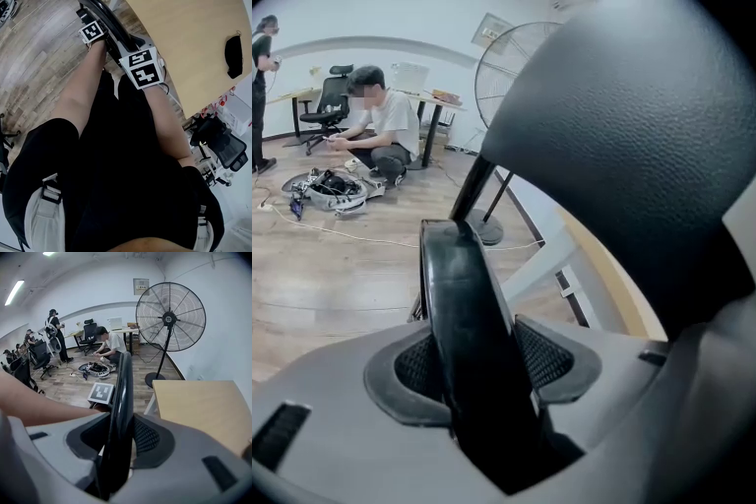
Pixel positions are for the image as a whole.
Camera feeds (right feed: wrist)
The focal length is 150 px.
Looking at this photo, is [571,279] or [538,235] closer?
[571,279]

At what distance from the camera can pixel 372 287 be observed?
1.877ft

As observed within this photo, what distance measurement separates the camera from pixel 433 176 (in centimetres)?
125.4

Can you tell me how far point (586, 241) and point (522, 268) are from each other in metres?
0.185

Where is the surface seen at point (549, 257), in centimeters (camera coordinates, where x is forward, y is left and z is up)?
(31.1, -9.7, -1.2)

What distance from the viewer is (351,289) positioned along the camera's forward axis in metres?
0.502

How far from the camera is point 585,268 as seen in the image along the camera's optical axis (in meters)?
0.239

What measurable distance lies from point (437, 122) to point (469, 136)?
1.144 meters

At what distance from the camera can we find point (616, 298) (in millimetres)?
187

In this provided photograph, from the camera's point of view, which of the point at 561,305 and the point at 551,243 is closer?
the point at 551,243

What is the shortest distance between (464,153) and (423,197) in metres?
1.278

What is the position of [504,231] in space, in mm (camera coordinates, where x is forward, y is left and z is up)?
(1365, -6, 187)

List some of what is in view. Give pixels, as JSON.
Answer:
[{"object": "chair", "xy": [456, 286]}]

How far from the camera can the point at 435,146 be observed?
1.597 m

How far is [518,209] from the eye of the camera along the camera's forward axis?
5.645 ft

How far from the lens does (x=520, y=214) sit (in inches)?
66.87

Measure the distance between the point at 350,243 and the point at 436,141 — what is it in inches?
74.66

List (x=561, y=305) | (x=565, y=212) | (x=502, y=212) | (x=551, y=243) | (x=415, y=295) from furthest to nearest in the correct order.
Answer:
(x=502, y=212)
(x=561, y=305)
(x=415, y=295)
(x=551, y=243)
(x=565, y=212)
